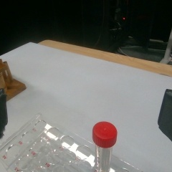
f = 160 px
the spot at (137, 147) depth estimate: 26.2cm
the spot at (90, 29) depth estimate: 166.5cm
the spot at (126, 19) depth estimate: 207.0cm
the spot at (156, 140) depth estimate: 27.1cm
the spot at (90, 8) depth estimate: 154.2cm
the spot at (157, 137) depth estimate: 27.5cm
